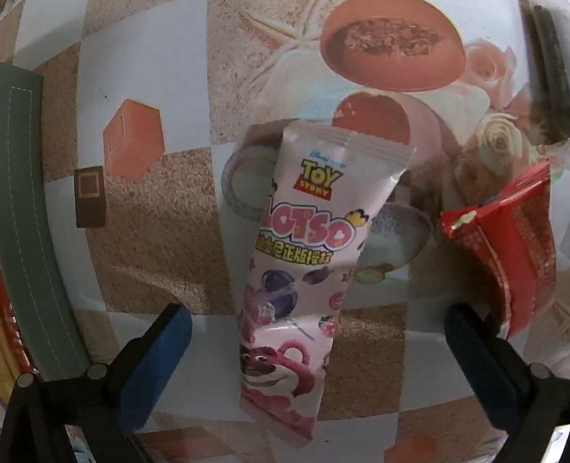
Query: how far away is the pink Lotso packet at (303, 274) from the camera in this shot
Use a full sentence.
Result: The pink Lotso packet at (303, 274) sits 0.09 m from the camera.
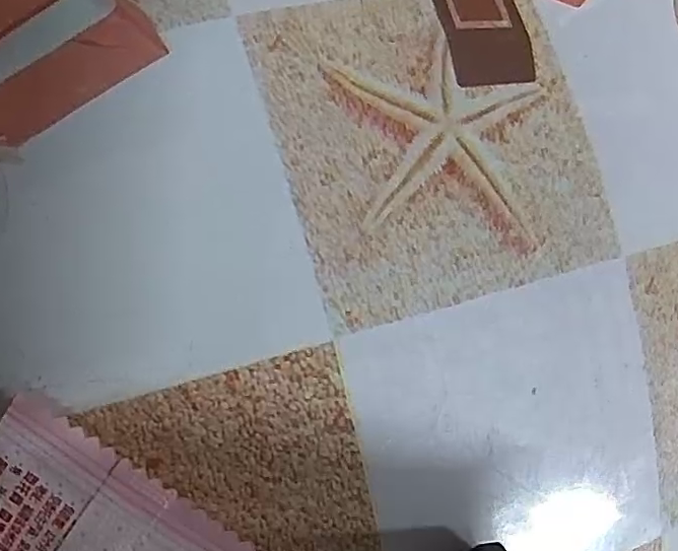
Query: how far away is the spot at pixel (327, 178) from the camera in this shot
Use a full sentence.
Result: The spot at pixel (327, 178) sits 0.14 m from the camera.
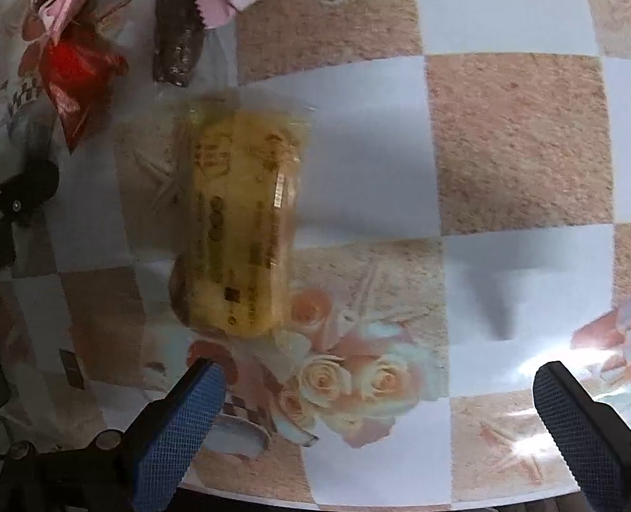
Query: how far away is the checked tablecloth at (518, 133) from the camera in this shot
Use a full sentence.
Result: The checked tablecloth at (518, 133) sits 0.11 m from the camera.
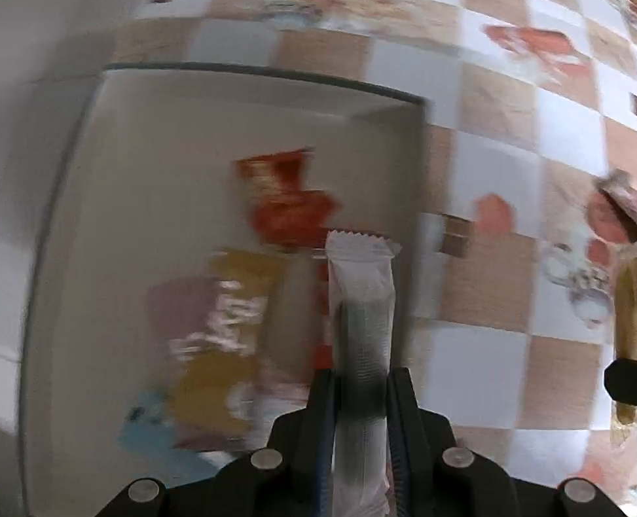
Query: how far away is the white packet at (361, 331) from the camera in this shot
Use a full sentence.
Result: The white packet at (361, 331) sits 0.11 m from the camera.
